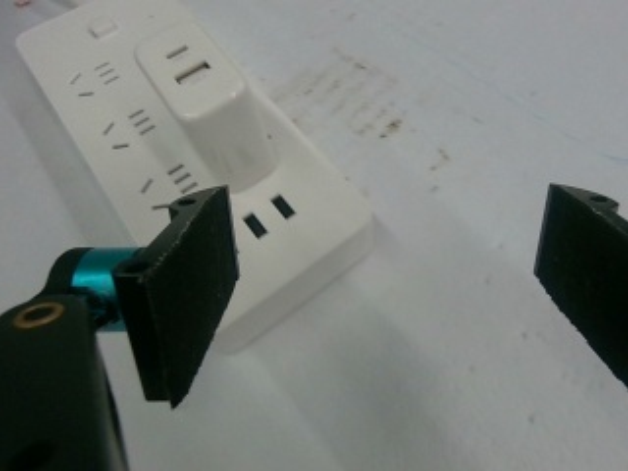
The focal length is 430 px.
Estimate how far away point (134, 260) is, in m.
0.077
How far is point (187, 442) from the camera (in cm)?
16.7
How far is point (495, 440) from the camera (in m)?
0.164
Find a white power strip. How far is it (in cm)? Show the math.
Pixel: (138, 93)
Endpoints: (115, 203), (261, 94)
Apparent size = sqrt((261 - 115)^2 + (203 - 94)^2) = 182 px
Real size: about 8.3 cm
Depth = focal length * real size / apparent size = 430 * 8.3 / 182 = 19.6 cm
